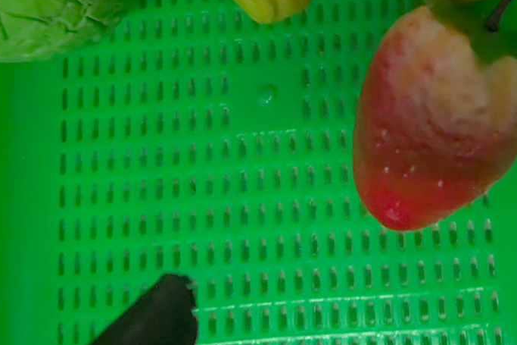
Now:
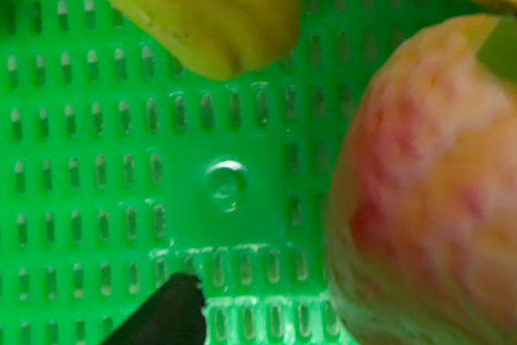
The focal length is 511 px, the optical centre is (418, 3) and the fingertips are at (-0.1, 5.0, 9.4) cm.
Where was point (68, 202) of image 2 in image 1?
[172, 105]
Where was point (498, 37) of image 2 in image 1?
[439, 5]
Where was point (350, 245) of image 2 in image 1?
[368, 102]
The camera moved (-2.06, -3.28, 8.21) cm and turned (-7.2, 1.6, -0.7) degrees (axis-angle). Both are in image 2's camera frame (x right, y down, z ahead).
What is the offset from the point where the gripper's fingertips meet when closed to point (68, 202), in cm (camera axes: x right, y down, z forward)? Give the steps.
In image 1: (172, 105)
Lens distortion: small
Corrected for the turn = (172, 105) rotated by (7.2, -1.6, 0.7) degrees = (158, 37)
Disparity in y = 37 − 202 = -165 px
Pixels from centre = 37 − 3 = 34 px
Depth = (focal length × move down − pixels from centre × move ahead) / disparity = (511 × (-3.28) − 34 × 8.21) / (-165) = (-1676.08 − 279.14) / (-165) = -1955.22 / (-165) = 11.8 cm
Right of the camera ≈ -8.1 cm
Down from the camera ≈ 4.3 cm
Offset = (right, down, depth) − fingertips = (-8.1, 4.3, 11.8) − (-0.1, 5.0, 9.4) = (-8.0, -0.7, 2.4) cm
Between the fingers? no
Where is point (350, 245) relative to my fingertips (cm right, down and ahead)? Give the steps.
In image 1: (368, 102)
Lens distortion: small
Corrected for the turn = (368, 102) rotated by (7.2, -1.6, 0.7) degrees = (354, 36)
Disparity in y = 36 − 245 = -209 px
Pixels from centre = 36 − 3 = 33 px
Depth = (focal length × move down − pixels from centre × move ahead) / disparity = (511 × (-3.28) − 33 × 8.21) / (-209) = (-1676.08 − 270.93) / (-209) = -1947.01 / (-209) = 9.3 cm
Right of the camera ≈ -1.2 cm
Down from the camera ≈ 4.1 cm
Offset = (right, down, depth) − fingertips = (-1.2, 4.1, 9.3) − (-0.1, 5.0, 9.4) = (-1.1, -0.9, -0.1) cm
Between the fingers? yes
